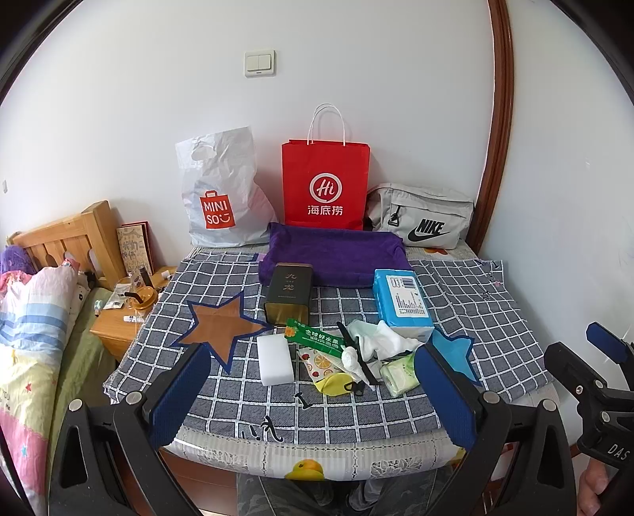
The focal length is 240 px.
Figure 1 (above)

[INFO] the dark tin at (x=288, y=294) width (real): 0.08 meters
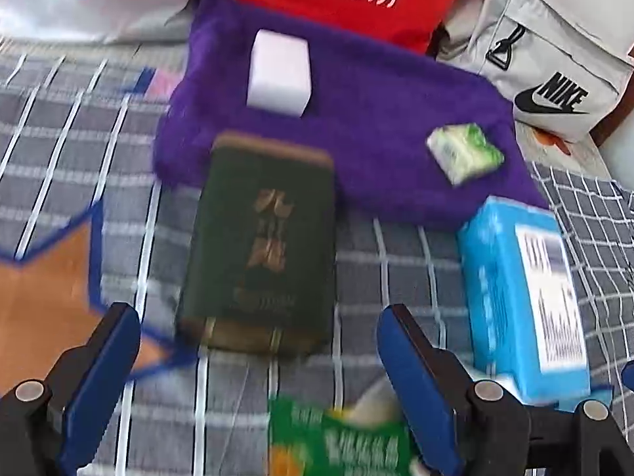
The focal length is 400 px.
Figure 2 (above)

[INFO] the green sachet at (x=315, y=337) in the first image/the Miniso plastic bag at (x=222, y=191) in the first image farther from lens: The Miniso plastic bag
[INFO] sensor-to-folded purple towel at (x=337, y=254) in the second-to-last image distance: 0.64 meters
